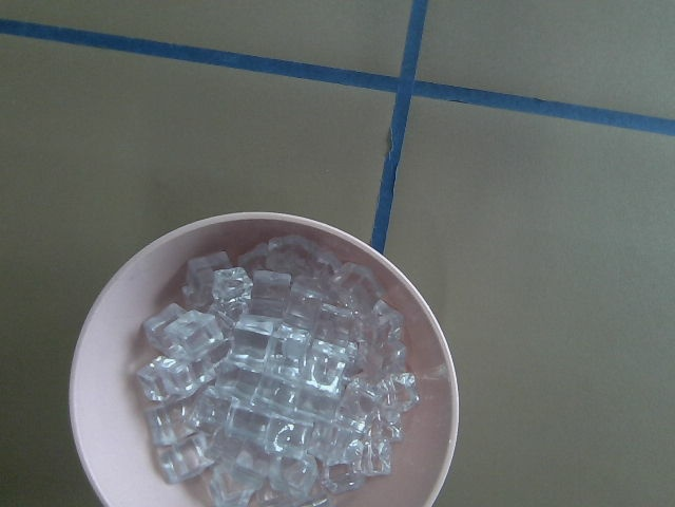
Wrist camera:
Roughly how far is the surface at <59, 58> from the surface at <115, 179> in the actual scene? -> Just about 92 mm.
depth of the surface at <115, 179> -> Roughly 347 mm.
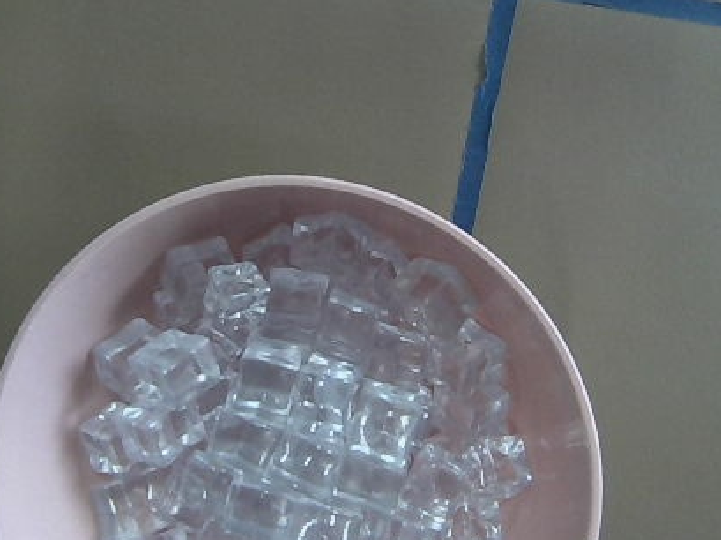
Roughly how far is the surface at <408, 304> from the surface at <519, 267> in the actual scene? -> Just about 69 mm.
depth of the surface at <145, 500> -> Roughly 322 mm.
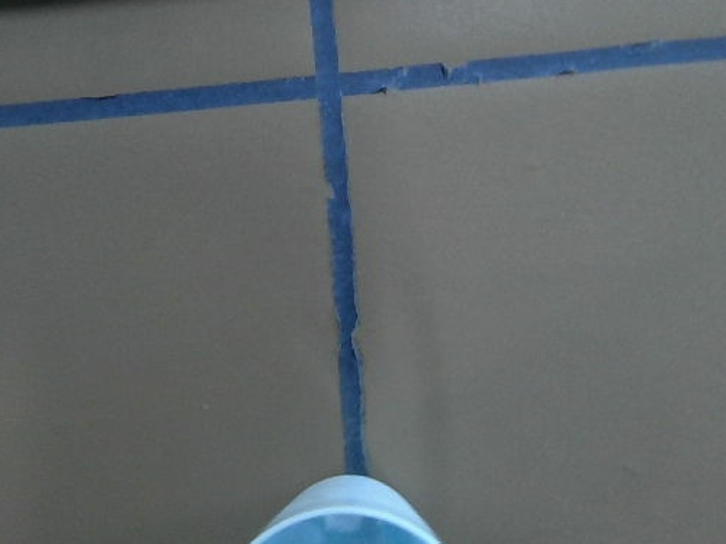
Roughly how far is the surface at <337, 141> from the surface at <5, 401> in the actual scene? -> Just about 172 mm.
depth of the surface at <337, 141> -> Roughly 275 mm.
